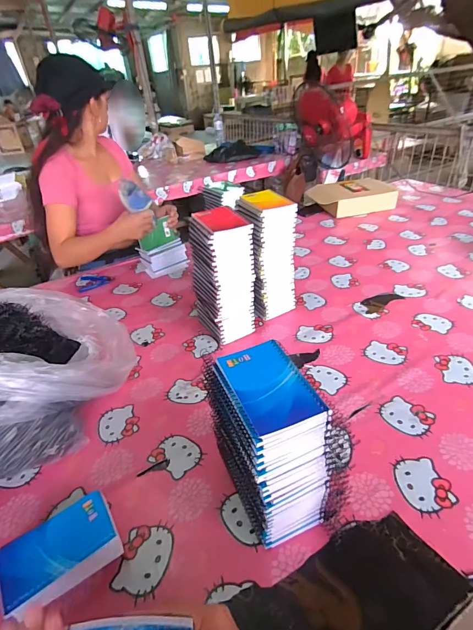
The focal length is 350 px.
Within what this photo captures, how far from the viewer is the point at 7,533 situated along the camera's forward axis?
1.708 ft

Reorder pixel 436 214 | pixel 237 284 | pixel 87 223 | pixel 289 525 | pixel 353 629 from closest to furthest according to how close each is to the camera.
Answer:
pixel 353 629 < pixel 289 525 < pixel 237 284 < pixel 87 223 < pixel 436 214

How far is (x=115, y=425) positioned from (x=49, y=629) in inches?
14.73

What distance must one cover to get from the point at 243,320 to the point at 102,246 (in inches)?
21.27

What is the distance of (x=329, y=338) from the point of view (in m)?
0.821

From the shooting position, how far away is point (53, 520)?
490 mm

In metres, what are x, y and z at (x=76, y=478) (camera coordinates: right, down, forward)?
(-0.265, 0.271, 0.587)

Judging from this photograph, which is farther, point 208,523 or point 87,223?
point 87,223

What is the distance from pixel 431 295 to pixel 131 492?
2.750 feet

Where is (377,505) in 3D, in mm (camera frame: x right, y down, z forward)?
(200, 271, 505)

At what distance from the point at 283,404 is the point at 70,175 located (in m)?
1.059

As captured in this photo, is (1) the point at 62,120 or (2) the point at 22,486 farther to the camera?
(1) the point at 62,120

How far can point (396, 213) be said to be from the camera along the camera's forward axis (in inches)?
56.73

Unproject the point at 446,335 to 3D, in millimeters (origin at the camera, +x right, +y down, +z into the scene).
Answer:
(469, 46, 791)

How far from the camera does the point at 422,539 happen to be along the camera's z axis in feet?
1.529

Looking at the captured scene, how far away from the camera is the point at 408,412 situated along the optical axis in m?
0.630

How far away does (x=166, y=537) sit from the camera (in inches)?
19.53

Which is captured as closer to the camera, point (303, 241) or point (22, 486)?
point (22, 486)

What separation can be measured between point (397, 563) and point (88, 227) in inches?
47.79

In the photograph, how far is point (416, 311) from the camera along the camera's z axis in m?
0.875

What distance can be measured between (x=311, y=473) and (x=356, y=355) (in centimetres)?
40.2

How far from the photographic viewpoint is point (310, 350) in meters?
0.790

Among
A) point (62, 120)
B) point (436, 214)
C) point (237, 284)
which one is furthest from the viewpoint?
point (436, 214)
